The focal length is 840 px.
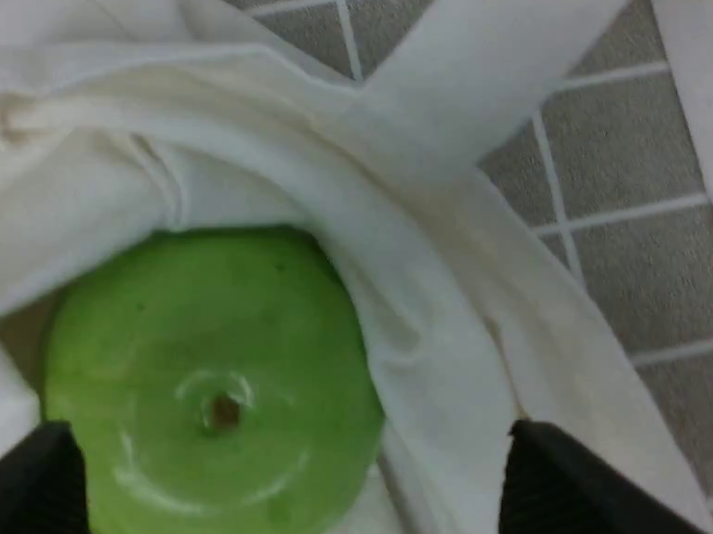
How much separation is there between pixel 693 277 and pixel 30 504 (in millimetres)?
203

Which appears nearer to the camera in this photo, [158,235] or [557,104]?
[158,235]

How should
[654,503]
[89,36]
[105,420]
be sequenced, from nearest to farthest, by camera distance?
[654,503] < [105,420] < [89,36]

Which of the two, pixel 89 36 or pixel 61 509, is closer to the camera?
pixel 61 509

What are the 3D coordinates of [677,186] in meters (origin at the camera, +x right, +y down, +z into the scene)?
(0.091, -0.023, 0.251)

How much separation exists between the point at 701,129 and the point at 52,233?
7.16 inches

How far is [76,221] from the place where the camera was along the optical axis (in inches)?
6.66

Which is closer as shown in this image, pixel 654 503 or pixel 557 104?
pixel 654 503

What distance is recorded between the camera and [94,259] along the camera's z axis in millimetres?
170

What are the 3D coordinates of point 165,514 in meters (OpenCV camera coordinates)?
(-0.037, 0.048, 0.160)

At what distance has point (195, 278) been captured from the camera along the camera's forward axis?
16.9 centimetres

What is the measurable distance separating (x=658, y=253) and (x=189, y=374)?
0.146 meters

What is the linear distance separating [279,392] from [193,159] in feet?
0.168

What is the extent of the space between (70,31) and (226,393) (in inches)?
4.74

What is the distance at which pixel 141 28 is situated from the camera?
233 mm

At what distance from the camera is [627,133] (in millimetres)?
252

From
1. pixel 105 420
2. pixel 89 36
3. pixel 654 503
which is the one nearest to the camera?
pixel 654 503

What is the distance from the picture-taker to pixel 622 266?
0.245 m

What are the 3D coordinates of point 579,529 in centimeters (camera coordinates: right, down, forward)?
(2.4, 2.9, 9.6)

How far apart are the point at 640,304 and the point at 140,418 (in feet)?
0.484

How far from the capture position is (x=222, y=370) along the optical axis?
0.164 meters

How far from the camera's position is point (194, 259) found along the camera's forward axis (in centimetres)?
17.1

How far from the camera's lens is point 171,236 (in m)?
0.176
